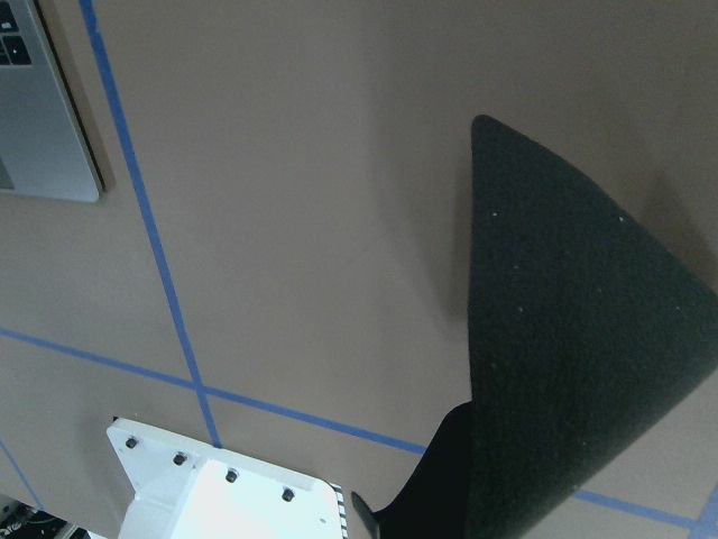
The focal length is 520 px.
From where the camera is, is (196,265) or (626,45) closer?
(626,45)

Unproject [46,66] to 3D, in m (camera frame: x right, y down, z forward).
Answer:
(-0.192, -0.123, 0.317)

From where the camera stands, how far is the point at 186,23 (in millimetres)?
277

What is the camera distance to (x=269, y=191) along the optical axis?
318mm

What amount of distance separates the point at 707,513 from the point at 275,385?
31.5 centimetres

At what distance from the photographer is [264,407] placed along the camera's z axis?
446mm

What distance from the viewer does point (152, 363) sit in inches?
18.57

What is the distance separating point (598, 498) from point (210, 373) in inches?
12.47

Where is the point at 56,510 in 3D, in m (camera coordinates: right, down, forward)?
(-0.465, 0.373, 0.791)

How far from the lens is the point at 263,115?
291 millimetres

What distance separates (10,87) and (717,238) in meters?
0.420

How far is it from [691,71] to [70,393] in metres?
0.611

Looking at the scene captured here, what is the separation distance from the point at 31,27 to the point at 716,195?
379 mm

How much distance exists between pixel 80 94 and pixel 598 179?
1.021 feet

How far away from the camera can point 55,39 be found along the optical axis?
31.3 cm

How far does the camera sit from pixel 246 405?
0.455 m

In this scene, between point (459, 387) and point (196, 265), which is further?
point (196, 265)

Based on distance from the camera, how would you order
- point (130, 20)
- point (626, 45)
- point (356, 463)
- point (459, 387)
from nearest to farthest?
point (626, 45), point (130, 20), point (459, 387), point (356, 463)

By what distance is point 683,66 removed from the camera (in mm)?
211

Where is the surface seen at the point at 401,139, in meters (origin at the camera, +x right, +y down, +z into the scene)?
(0.022, -0.067, 0.271)

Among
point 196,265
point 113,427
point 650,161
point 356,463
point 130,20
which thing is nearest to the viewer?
point 650,161

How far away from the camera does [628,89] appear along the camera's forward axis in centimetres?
22.2

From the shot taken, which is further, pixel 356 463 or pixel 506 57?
pixel 356 463
